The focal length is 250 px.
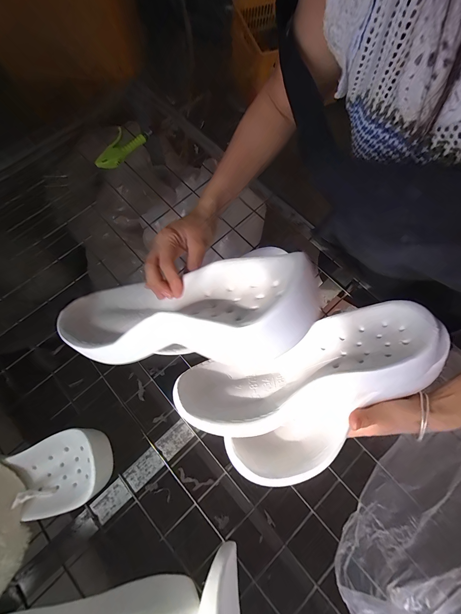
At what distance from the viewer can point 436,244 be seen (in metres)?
0.20

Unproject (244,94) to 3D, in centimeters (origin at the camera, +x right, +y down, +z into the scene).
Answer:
(8.9, -138.4, 165.5)

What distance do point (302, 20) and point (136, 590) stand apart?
66.5cm

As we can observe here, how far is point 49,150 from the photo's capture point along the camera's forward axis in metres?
0.65

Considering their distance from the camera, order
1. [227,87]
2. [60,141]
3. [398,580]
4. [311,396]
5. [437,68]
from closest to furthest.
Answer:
[437,68]
[311,396]
[398,580]
[60,141]
[227,87]

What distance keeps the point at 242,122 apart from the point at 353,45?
0.617 feet

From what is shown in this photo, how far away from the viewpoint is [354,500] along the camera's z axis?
1.329 feet

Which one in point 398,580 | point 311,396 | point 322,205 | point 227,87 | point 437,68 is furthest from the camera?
point 227,87

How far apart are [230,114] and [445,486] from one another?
1.99m

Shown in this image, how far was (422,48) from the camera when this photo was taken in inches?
5.83

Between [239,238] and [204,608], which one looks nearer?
[204,608]

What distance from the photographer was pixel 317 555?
15.25 inches

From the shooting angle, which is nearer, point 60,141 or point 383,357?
point 383,357

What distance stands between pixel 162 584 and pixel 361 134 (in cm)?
58.9

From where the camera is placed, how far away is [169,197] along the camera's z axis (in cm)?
75.0

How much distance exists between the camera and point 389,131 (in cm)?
20.5

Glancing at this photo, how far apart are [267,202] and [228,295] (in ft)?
1.29

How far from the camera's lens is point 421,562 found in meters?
0.37

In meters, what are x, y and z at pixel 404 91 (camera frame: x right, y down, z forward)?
(0.115, -0.142, 0.168)

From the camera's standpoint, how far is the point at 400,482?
16.11 inches

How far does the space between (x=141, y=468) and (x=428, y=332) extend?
1.492 ft

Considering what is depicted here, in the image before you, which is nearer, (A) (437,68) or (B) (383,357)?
(A) (437,68)

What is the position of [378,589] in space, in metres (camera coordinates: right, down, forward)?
(0.213, 0.409, 0.368)
